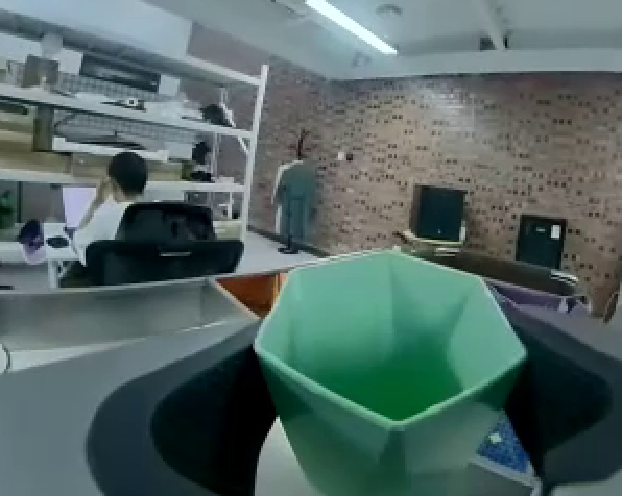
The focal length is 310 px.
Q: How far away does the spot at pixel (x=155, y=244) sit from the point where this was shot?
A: Roughly 980 mm.
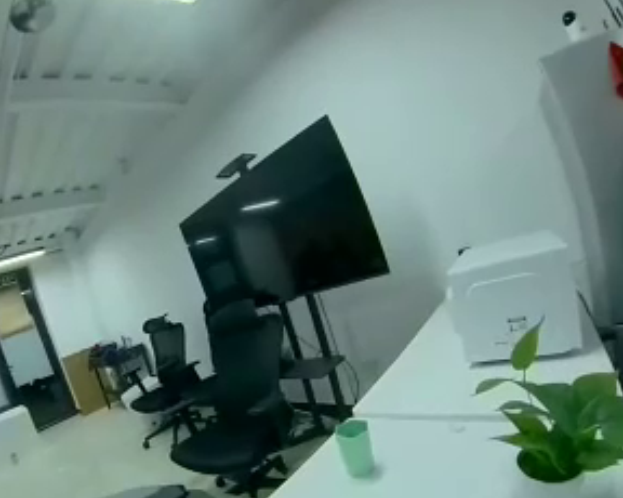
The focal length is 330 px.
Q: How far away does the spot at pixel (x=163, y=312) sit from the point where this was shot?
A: Roughly 3203 mm.
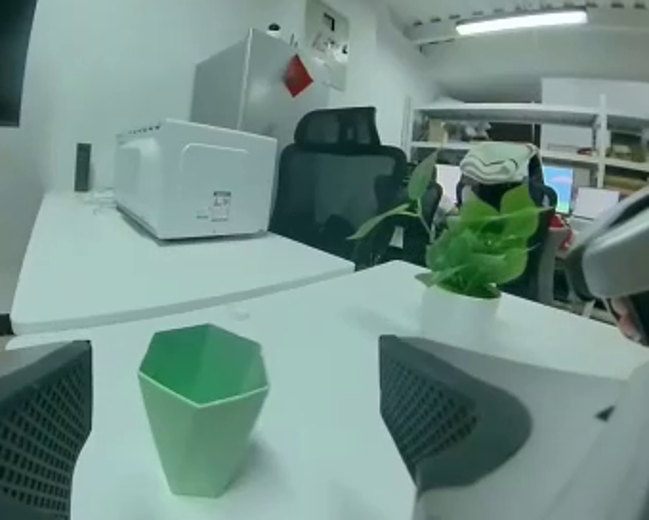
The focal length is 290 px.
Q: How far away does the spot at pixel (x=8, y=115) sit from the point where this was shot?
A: Roughly 404 mm.
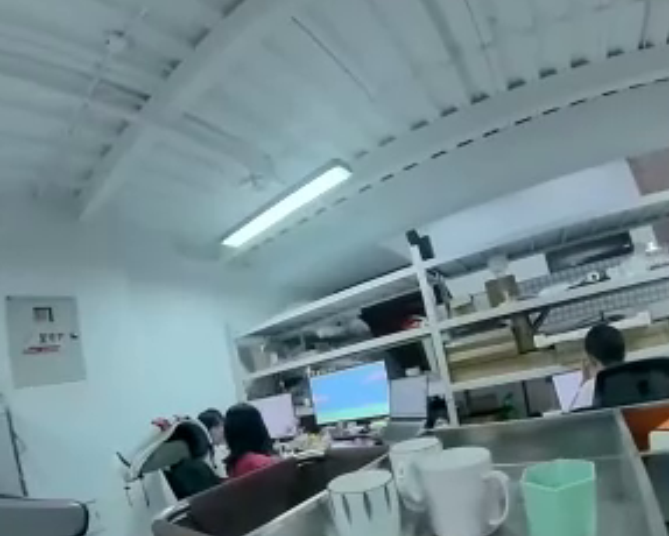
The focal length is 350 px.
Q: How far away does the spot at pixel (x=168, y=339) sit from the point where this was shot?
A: Roughly 2803 mm.
